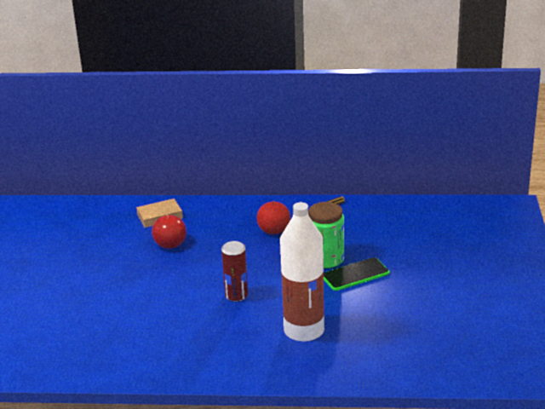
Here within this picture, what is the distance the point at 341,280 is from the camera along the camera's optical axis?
242.2cm

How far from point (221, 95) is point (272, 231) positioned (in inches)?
17.67

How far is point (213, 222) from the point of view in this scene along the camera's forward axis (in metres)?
2.676

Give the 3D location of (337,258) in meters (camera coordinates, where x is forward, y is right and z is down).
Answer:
(2.471, 0.153, 0.127)

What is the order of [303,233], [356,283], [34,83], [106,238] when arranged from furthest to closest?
[34,83] > [106,238] > [356,283] > [303,233]

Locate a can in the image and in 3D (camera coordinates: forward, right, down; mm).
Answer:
(234, 271), at (2335, -84, 149)

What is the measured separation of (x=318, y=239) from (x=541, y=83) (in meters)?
3.101

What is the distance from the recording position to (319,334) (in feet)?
7.417

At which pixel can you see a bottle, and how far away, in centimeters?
(302,277), 216.5 centimeters

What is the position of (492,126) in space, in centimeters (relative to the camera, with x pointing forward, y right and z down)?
(281.5, 59.0, -20.9)

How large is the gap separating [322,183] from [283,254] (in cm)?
80.4

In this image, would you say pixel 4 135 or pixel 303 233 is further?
pixel 4 135

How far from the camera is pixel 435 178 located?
290.8cm

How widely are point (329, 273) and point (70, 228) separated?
695 mm

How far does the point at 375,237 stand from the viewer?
258.9 cm

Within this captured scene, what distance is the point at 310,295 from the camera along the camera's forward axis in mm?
2192

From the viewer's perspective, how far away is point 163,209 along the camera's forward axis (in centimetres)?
269.5

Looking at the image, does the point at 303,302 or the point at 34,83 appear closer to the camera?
the point at 303,302

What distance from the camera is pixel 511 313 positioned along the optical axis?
90.81 inches
